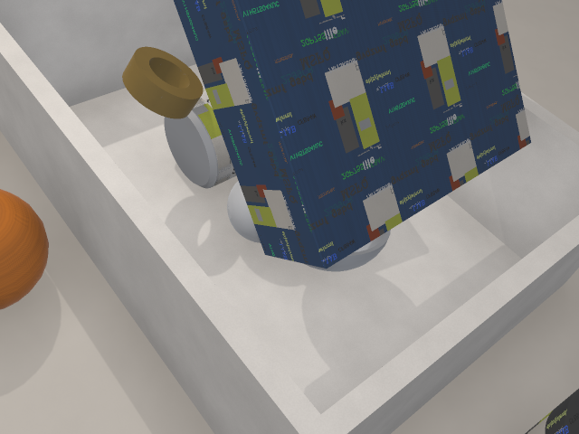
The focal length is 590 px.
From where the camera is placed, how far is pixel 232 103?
1.064 ft

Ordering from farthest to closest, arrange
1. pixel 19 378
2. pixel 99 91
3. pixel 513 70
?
pixel 99 91 → pixel 513 70 → pixel 19 378

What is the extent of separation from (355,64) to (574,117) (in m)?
0.417

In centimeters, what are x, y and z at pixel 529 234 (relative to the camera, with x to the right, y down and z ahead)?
(19.3, 1.4, 47.7)

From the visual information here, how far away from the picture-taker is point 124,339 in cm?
40.1

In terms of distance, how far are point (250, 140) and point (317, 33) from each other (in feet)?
0.221

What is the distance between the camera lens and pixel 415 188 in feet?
1.168

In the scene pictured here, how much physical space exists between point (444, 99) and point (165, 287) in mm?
201

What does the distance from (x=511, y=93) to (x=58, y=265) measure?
34.1cm

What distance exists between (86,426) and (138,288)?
0.089 m

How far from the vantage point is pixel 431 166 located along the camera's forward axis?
0.363 m

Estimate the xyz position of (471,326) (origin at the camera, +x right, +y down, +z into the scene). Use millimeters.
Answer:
(93, 56, 302)

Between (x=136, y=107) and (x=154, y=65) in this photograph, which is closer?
(x=154, y=65)

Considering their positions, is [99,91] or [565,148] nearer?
[565,148]

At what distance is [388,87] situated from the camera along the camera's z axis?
0.338 metres

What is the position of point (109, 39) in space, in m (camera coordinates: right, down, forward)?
(-0.156, -0.154, 0.516)

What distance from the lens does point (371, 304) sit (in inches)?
17.46

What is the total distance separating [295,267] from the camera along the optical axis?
0.456 metres

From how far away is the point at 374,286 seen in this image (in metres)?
0.455

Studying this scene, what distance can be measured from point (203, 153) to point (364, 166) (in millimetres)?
161

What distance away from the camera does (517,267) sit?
33.2 centimetres

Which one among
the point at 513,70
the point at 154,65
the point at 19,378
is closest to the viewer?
the point at 19,378

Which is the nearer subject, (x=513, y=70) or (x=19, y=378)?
(x=19, y=378)
